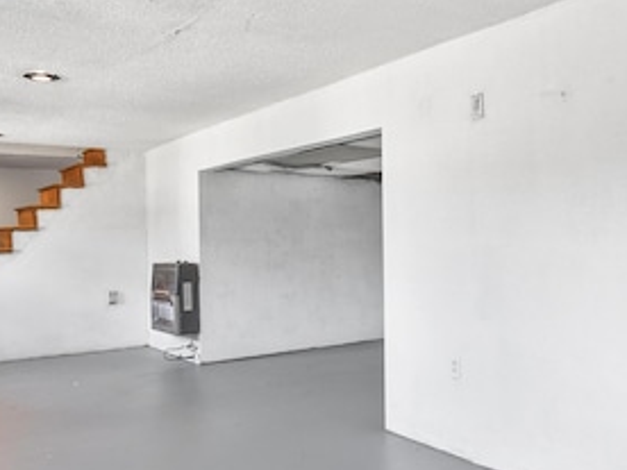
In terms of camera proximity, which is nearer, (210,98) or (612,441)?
(612,441)

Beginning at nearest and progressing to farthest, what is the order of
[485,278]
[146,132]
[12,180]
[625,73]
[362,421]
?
[625,73] < [485,278] < [362,421] < [146,132] < [12,180]

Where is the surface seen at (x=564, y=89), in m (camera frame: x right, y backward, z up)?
(1.09, -2.91, 0.62)

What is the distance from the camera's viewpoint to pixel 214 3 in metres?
3.01

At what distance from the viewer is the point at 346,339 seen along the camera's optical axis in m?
7.15

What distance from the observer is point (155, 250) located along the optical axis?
7.24m

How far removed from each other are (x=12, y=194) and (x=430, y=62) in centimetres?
706

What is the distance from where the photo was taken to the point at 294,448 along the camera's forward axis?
363cm

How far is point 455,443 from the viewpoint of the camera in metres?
3.46

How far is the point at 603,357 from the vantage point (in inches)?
107

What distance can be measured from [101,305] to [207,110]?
298 cm

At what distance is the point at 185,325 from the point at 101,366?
844 mm

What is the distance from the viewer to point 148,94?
472cm

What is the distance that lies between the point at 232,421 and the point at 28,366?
9.84 ft

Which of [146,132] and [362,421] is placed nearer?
[362,421]

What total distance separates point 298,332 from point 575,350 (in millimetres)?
4224

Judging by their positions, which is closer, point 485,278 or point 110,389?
point 485,278

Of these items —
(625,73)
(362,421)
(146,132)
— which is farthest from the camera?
(146,132)

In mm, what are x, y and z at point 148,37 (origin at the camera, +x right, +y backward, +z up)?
(-819, -3491, 987)

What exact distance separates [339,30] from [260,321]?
3.78 metres

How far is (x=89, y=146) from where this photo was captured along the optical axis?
704 cm

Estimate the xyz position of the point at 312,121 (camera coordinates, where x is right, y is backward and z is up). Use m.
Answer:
(0.00, -4.63, 0.76)

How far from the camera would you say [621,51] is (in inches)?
105
